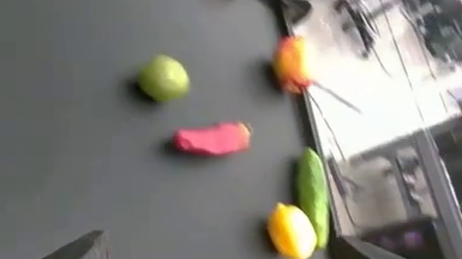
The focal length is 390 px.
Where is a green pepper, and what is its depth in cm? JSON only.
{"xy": [312, 178], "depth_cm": 58.0}
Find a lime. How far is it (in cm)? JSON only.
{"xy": [162, 79], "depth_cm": 42.1}
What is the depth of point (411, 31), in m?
4.127
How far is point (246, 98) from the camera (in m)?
0.592
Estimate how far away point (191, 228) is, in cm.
42.8
